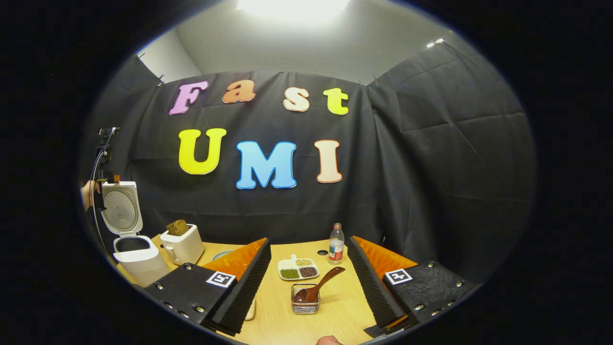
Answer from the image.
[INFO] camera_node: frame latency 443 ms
Question: Which is farther out, the divided dish at (298,269) or the point at (393,190)?
Answer: the point at (393,190)

Question: Estimate the distance from the camera to the point at (417,258). Roughly is fine.
Answer: about 0.54 m

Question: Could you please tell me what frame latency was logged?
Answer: 443 ms

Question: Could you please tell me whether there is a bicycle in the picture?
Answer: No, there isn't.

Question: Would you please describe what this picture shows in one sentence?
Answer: A gripper reaches over a wooden table holding a divided dish, a clear container with a brown spoon, a bottle and white appliances, in front of a black curtain with colourful letters.

Question: Tell me if the point at (387,136) is farther away than the bottle at (336,244). Write 1 for yes and 0 for no.
Answer: 1

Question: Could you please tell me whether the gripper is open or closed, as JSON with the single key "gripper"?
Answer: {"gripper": "open"}

Question: Say whether the point at (221,162) is located less than 2 m from the camera that shot this. Write 1 for yes and 0 for no.
Answer: 1

